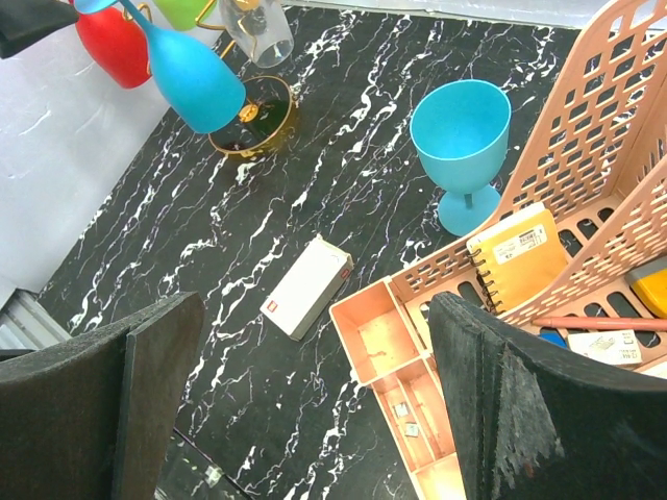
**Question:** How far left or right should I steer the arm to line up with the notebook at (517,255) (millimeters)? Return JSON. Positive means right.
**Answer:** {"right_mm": 184}

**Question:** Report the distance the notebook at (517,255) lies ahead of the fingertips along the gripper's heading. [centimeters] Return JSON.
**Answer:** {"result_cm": 15.9}

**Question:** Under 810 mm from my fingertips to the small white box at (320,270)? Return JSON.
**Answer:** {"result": true}

